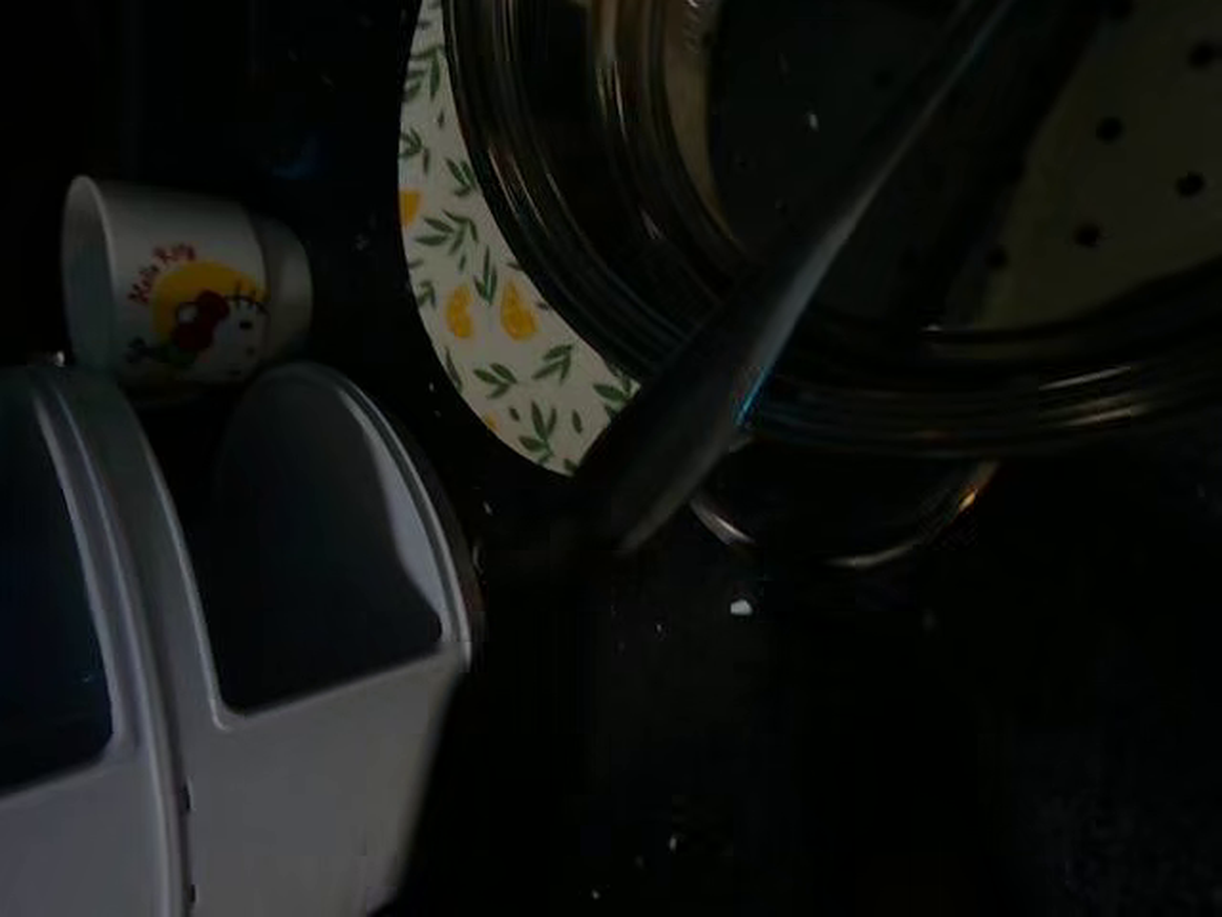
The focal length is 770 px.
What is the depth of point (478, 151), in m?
0.170
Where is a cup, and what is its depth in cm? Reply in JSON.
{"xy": [188, 291], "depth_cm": 30.3}
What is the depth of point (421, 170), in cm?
26.6
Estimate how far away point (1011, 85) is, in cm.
14.8
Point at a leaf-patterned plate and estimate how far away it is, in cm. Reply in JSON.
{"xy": [537, 383], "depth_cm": 23.8}
